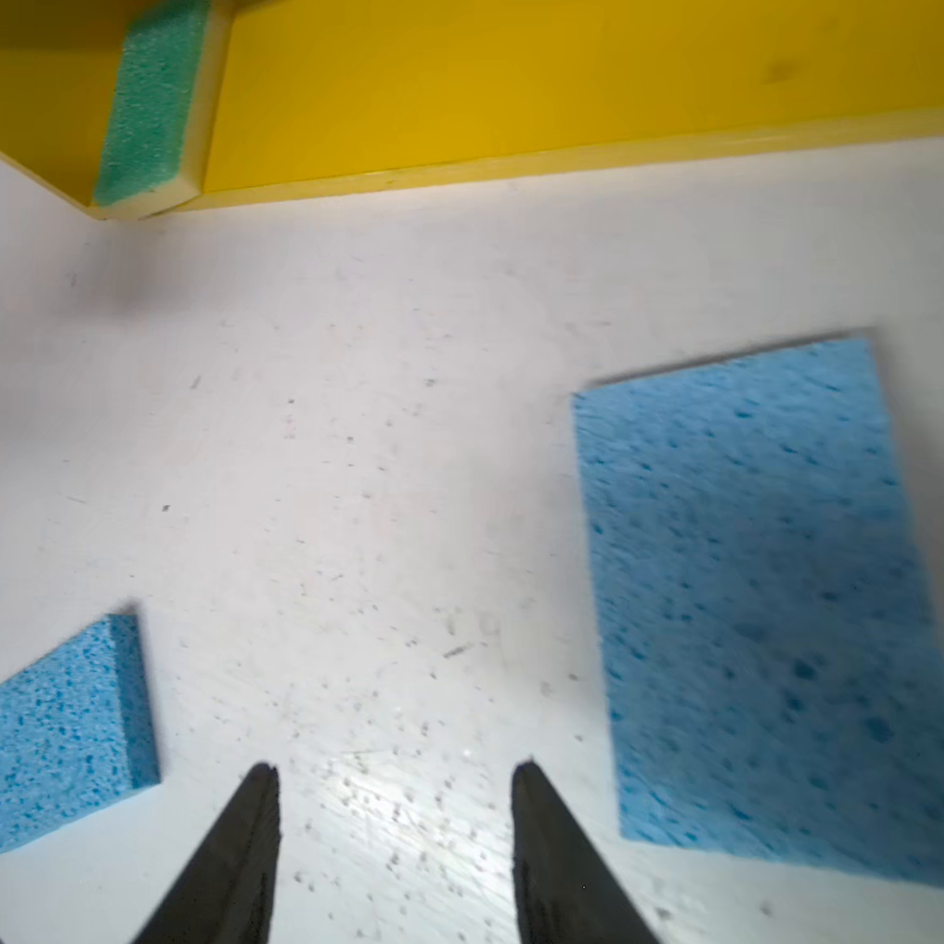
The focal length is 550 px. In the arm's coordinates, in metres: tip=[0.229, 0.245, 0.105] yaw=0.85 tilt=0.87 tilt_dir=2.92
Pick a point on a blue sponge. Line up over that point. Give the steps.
Blue sponge: at (788, 740)
Spot straight below the gripper: (536, 718)
Offset right in the image ≈ 0.066 m
Offset up in the image ≈ 0.001 m
Image right, in the arm's axes = (cos(yaw), sin(yaw)) = (cos(0.85), sin(0.85)) = (0.660, 0.751)
Image up, in the arm's axes = (-sin(yaw), cos(yaw)) = (-0.751, 0.660)
Move = offset right · image right + offset up · image up = 0.066 · (0.660, 0.751) + 0.001 · (-0.751, 0.660) = (0.043, 0.050) m
Target = tip + move = (0.229, 0.245) + (0.043, 0.050) = (0.272, 0.295) m
Length of the move = √(0.043² + 0.050²) = 0.066 m
Lined up before moving (within 0.02 m)? 0.066 ≥ 0.02, so no
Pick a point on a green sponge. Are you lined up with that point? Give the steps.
Green sponge: at (178, 38)
Spot straight below the gripper: (536, 718)
Offset right in the image ≈ -0.161 m
Offset up in the image ≈ 0.319 m
Image right, in the arm's axes = (cos(yaw), sin(yaw)) = (cos(0.85), sin(0.85)) = (0.660, 0.751)
Image up, in the arm's axes = (-sin(yaw), cos(yaw)) = (-0.751, 0.660)
Move = offset right · image right + offset up · image up = -0.161 · (0.660, 0.751) + 0.319 · (-0.751, 0.660) = (-0.346, 0.090) m
Target = tip + move = (0.229, 0.245) + (-0.346, 0.090) = (-0.117, 0.335) m
Length of the move = √((-0.346)² + 0.090²) = 0.358 m
Lined up (within 0.02 m)? 0.358 ≥ 0.02, so no
